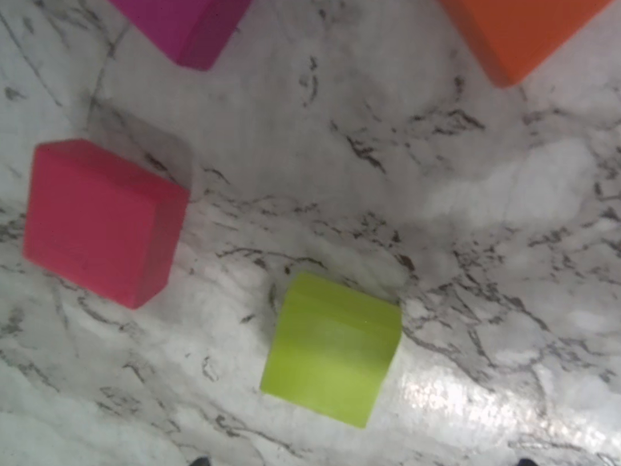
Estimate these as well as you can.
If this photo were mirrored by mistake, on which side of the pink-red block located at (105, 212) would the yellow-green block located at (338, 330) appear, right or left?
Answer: Left.
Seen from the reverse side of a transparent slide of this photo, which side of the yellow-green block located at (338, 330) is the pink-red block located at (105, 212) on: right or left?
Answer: Right.
